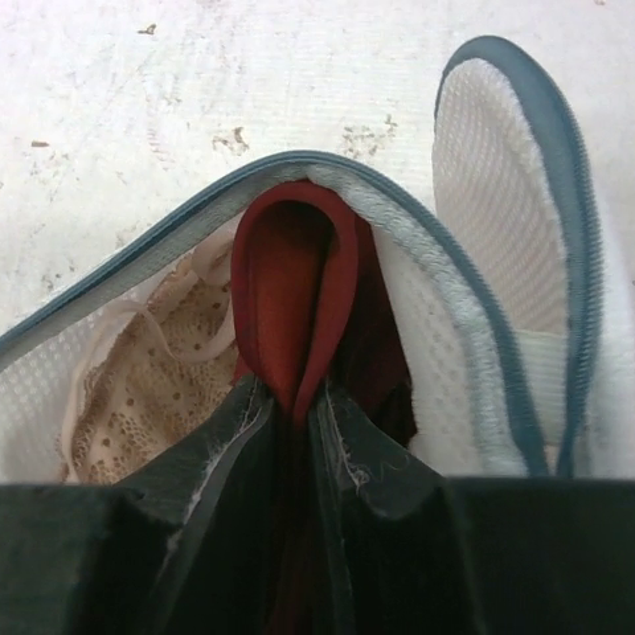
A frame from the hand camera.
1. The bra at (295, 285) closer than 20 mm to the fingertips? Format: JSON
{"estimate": false}
